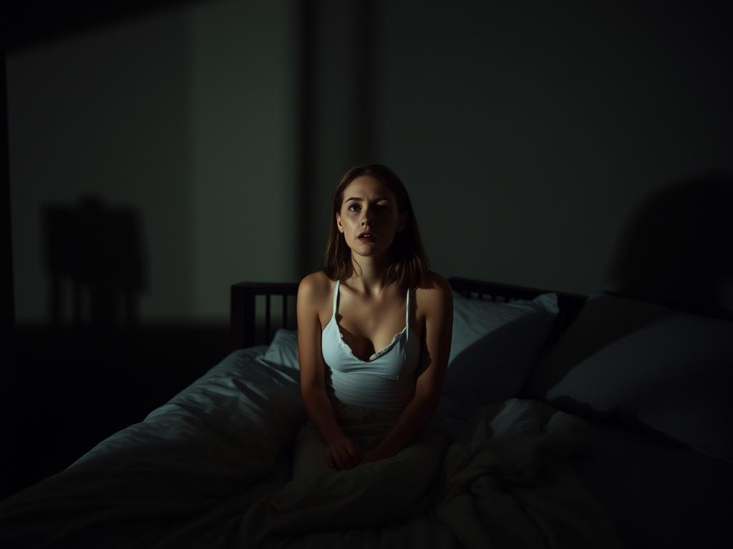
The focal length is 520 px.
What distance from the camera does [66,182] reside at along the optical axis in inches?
84.2

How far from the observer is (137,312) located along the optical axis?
2.22 meters

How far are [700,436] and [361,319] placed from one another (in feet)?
2.52

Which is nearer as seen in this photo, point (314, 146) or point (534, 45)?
point (534, 45)

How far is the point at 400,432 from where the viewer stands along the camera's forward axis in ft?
3.33

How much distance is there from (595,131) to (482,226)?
18.9 inches

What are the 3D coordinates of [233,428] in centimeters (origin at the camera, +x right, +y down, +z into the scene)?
(-26, 31, 102)

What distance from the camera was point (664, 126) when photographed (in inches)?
61.9

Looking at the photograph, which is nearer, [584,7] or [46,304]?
[584,7]

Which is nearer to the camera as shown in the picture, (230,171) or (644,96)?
(644,96)

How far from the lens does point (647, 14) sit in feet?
5.18

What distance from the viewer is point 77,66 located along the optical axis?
2102mm

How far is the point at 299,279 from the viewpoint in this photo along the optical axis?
7.08 feet

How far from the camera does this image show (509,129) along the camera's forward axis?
5.95ft

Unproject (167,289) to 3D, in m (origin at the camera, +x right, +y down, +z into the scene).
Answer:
(-0.84, 0.06, 2.20)

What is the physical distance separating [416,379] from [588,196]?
989mm

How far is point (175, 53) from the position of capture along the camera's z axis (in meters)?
2.08

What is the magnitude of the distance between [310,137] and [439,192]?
1.90 ft

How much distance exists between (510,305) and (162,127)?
155 cm

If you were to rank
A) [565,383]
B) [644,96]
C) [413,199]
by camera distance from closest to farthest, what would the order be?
[565,383]
[644,96]
[413,199]

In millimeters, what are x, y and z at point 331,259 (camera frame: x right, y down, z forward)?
(-82, -34, 1197)

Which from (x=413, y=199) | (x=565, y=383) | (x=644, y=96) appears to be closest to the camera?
(x=565, y=383)

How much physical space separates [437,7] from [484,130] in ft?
1.56
